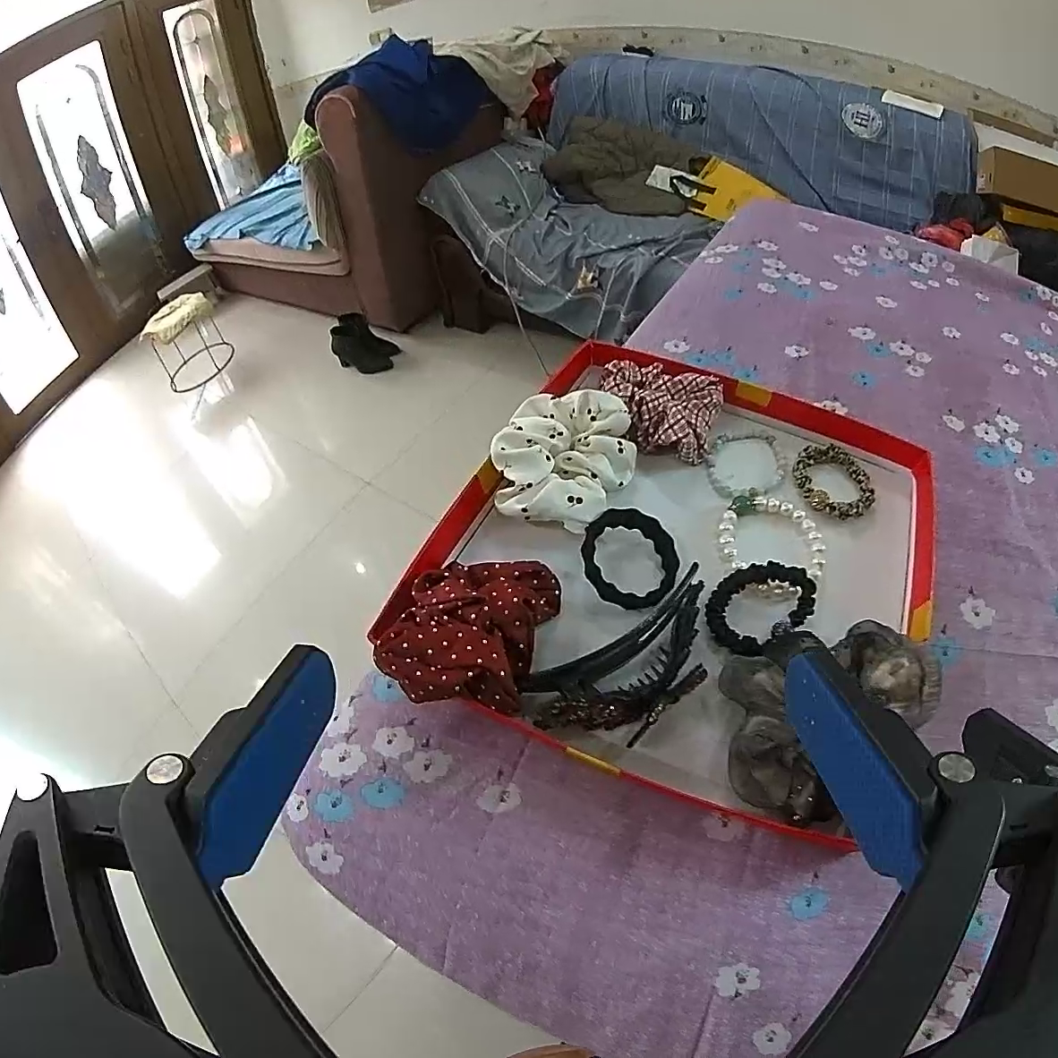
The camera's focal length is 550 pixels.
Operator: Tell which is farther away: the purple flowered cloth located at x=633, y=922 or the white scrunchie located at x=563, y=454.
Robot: the white scrunchie
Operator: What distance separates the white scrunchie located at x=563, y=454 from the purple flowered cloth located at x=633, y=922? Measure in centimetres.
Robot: Roughly 25.0 cm in a straight line.
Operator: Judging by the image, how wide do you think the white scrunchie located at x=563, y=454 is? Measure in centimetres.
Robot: About 8.2 cm, judging by the image.
